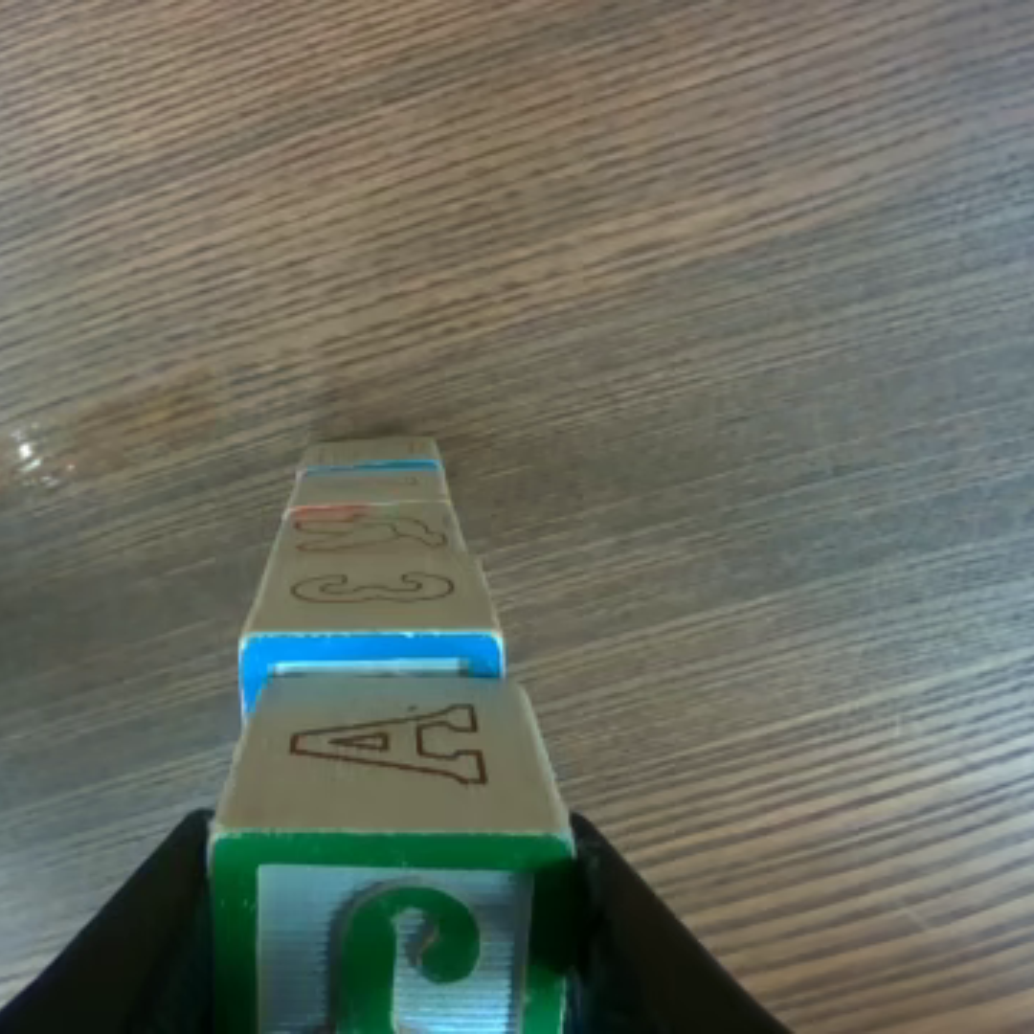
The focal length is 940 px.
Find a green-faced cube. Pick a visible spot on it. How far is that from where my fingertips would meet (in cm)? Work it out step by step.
Where the fingertips would meet: pixel (388, 857), depth ≈ 9.5 cm
Green-faced cube: pixel (389, 851), depth ≈ 7.5 cm
Forward = object depth - fingertip depth = 7.5 - 9.5 = -2.0 cm
Right of the fingertips ≈ 0.0 cm
Down from the fingertips ≈ -0.8 cm
Total distance = √(forward² + right² + down²) = √((-2.0)² + 0.0² + (-0.8)²) = 2.2 cm
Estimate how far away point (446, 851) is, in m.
0.075
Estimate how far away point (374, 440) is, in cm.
21.9
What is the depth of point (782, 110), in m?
0.202
